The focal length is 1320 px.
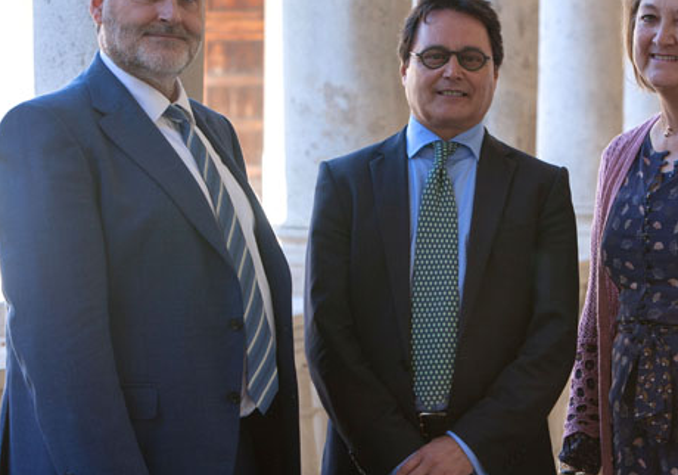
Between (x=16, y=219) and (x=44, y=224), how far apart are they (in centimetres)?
5

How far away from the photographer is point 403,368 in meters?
2.58

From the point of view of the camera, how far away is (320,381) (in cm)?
259

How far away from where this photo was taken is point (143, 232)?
2.27 m

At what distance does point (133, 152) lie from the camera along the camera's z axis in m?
2.31

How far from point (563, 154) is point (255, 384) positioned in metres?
5.54

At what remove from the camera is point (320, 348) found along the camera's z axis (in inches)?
102

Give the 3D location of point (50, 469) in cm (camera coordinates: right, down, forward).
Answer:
(-48, 38, 221)

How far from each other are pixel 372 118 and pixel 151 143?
242 cm

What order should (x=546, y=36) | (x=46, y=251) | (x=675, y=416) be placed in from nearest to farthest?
(x=46, y=251), (x=675, y=416), (x=546, y=36)

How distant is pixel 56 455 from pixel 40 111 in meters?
0.57

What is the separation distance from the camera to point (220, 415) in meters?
2.33

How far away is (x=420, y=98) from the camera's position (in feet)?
8.72

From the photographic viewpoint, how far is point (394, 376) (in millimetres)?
2576

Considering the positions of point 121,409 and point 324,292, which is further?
point 324,292

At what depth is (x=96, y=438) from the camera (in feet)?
7.00

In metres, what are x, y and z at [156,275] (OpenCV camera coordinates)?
(-0.31, 0.06, 2.28)

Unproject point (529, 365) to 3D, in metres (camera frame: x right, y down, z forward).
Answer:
(0.37, 0.25, 2.57)

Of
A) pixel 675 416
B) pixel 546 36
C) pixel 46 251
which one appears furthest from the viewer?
pixel 546 36

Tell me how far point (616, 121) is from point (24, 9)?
7468mm

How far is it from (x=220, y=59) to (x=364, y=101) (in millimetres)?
11311

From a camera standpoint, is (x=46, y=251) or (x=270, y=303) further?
(x=270, y=303)

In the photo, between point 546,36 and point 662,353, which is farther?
point 546,36
